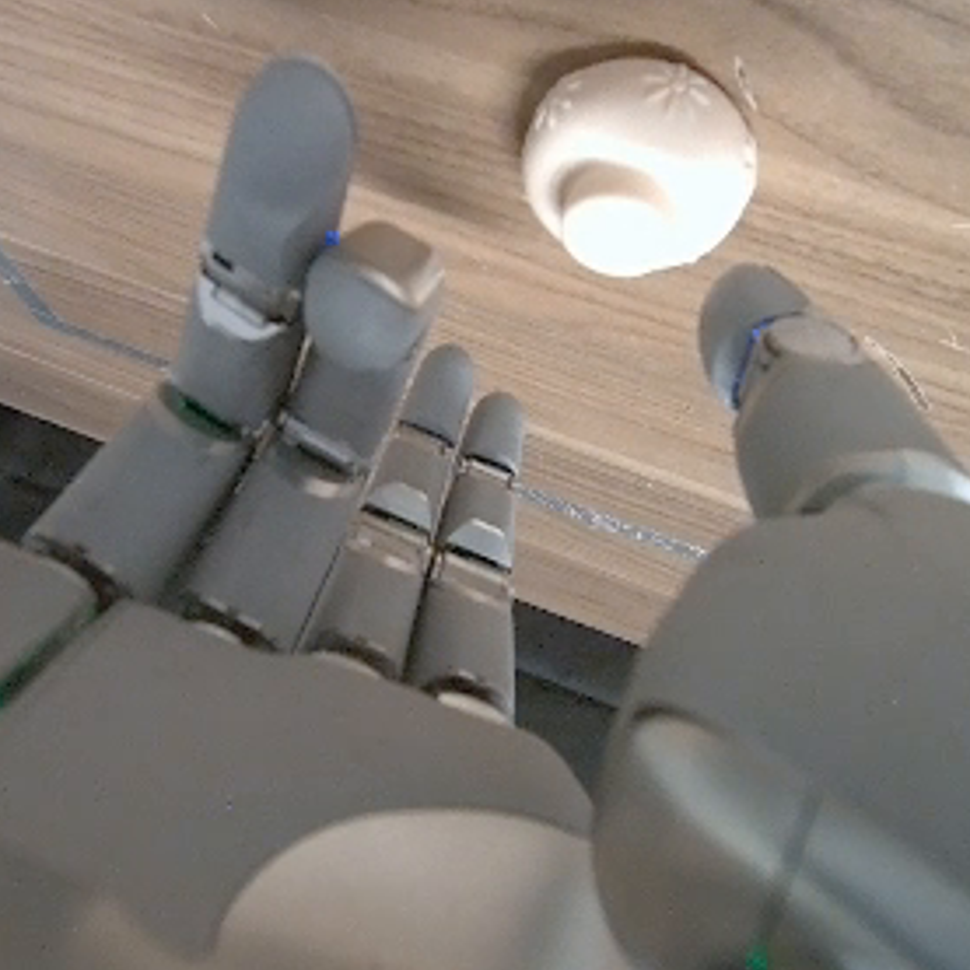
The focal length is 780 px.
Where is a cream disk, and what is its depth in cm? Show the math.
Location: (646, 162)
Edge pixels: (527, 193), (751, 137)
Size in the image = √((751 - 527)² + (193 - 137)²) = 231 px
True size ≈ 4.7 cm
Distance = focal length · true size / size in the image = 780 · 4.7 / 231 = 15.9 cm
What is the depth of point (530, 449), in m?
0.360
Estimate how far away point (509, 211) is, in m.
0.218
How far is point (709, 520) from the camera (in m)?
0.356
